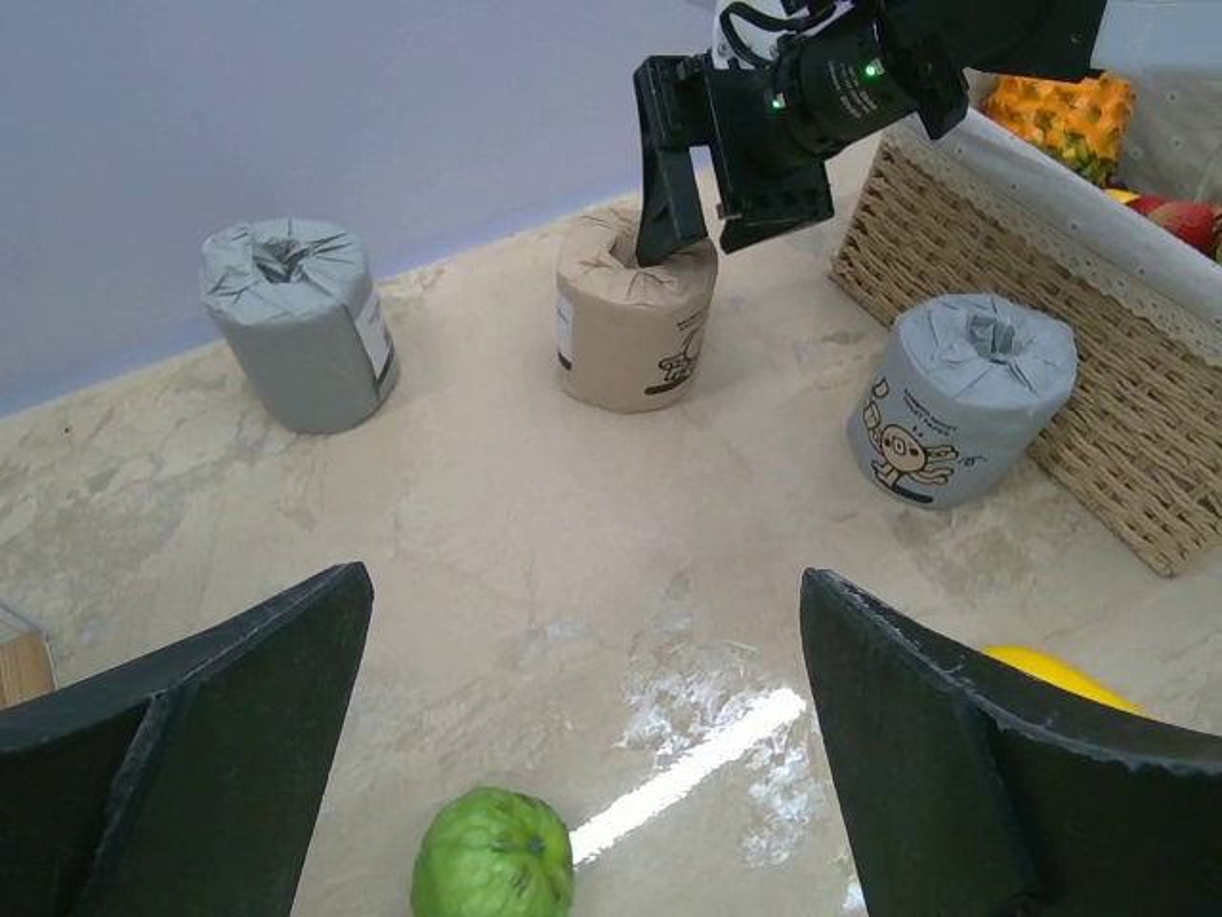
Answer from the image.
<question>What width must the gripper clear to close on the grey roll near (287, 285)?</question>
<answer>9.5 centimetres.</answer>
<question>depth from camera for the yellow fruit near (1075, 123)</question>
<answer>50.8 centimetres.</answer>
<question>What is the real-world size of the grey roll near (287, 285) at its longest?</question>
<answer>14.6 centimetres.</answer>
